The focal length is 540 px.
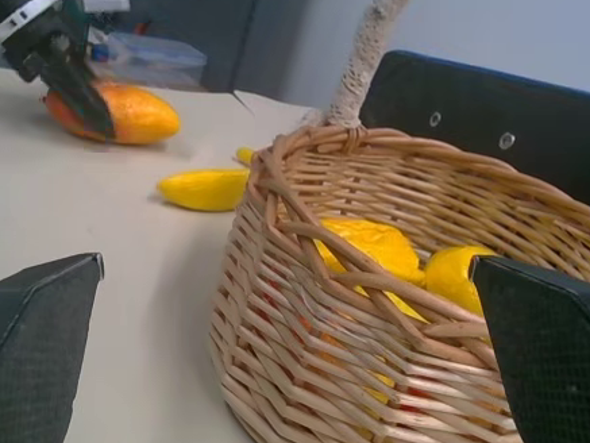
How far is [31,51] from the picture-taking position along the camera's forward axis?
381mm

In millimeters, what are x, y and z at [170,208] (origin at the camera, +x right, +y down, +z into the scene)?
(-92, -9, 388)

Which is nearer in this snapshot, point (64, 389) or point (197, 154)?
point (64, 389)

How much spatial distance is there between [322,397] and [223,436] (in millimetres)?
58

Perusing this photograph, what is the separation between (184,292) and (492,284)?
0.747 ft

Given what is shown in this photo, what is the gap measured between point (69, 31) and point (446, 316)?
13.73 inches

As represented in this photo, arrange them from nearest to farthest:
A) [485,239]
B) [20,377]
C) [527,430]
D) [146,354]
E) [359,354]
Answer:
[20,377], [527,430], [359,354], [146,354], [485,239]

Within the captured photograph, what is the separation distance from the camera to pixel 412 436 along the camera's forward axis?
0.180 metres

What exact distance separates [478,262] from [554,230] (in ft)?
0.788

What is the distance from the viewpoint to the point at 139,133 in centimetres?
44.1

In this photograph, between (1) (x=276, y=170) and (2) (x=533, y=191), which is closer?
(1) (x=276, y=170)

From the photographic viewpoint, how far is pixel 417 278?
315 mm

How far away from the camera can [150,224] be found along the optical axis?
0.357 m

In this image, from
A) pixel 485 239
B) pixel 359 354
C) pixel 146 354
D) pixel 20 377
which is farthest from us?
pixel 485 239

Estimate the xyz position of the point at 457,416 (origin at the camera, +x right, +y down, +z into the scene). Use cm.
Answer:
(5.2, 6.3, 17.5)

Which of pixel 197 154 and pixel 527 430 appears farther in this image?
pixel 197 154

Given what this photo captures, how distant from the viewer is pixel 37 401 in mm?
68

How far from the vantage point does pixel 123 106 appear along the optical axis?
424 millimetres

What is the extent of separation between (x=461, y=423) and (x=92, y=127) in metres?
0.357

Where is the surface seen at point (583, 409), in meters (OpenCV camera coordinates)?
(0.037, 0.025, 0.071)

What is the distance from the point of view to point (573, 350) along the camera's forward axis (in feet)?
0.242

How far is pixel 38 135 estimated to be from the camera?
42.5 centimetres

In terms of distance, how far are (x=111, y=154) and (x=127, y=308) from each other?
8.01 inches
